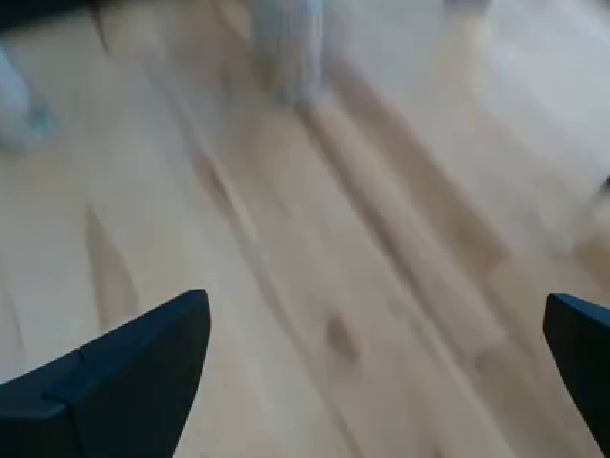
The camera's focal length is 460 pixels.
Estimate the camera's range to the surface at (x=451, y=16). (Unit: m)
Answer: 0.499 m.
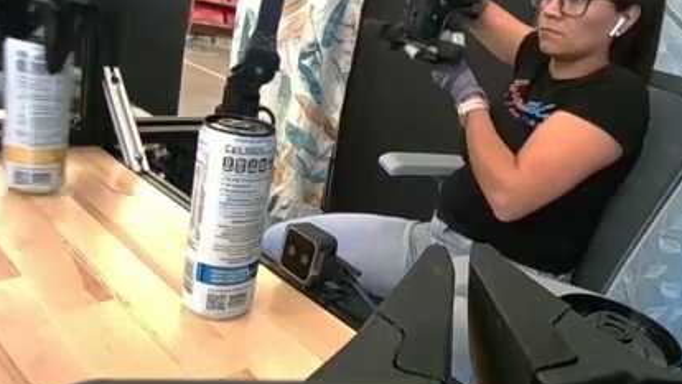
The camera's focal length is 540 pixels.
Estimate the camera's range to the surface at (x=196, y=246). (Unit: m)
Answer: 0.434 m.
